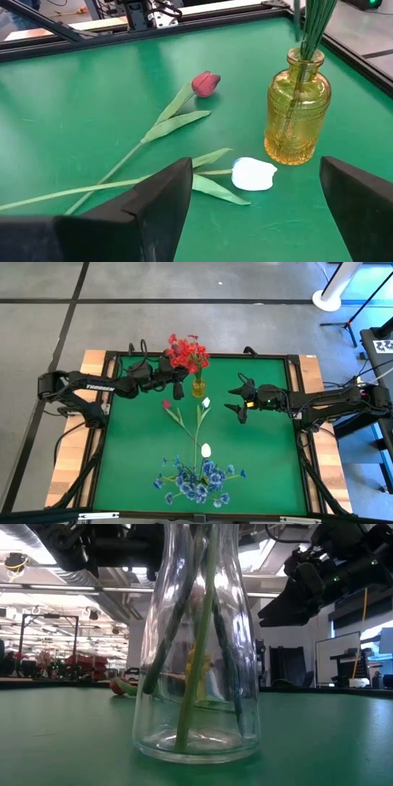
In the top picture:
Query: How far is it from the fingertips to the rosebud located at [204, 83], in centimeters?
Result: 27.2 cm
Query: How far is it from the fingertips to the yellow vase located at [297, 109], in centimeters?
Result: 13.6 cm
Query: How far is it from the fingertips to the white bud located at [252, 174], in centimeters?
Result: 14.7 cm
